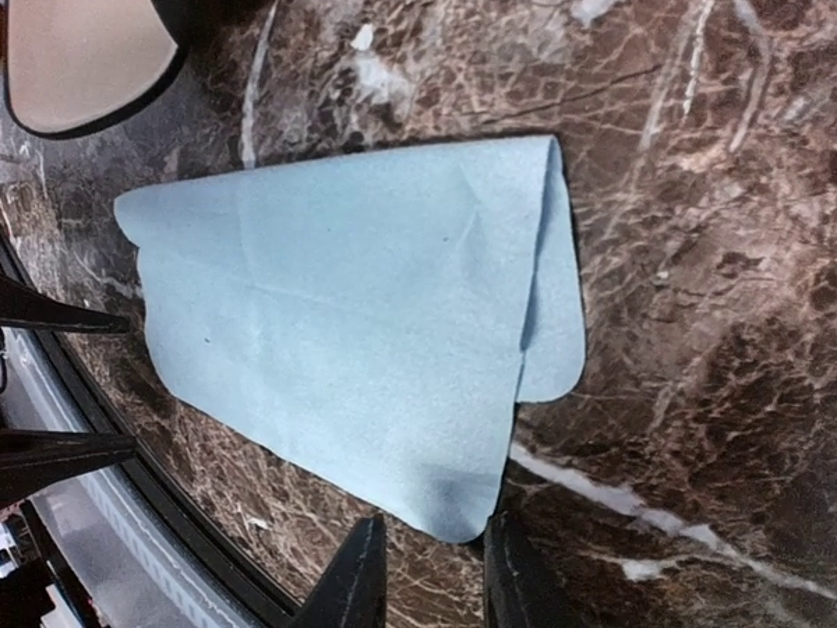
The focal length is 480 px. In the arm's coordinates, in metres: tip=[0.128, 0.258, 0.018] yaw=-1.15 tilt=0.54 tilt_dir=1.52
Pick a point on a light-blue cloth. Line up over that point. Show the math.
Light-blue cloth: at (360, 310)
Where the gripper would land: (451, 517)
Error right in the image ≈ -0.021 m
Error up in the image ≈ 0.047 m
Image right, in the arm's axes = (cos(yaw), sin(yaw)) = (cos(-1.15), sin(-1.15)) = (0.408, -0.913)
Image up, in the arm's axes = (-sin(yaw), cos(yaw)) = (0.913, 0.408)
Move = error right × image right + error up × image up = -0.021 × (0.408, -0.913) + 0.047 × (0.913, 0.408) = (0.034, 0.038) m
Goal = tip + move = (0.128, 0.258) + (0.034, 0.038) = (0.162, 0.296) m
Distance to move = √(0.034² + 0.038²) = 0.051 m
Lined up before the move (within 0.02 m)? 0.051 ≥ 0.02, so no
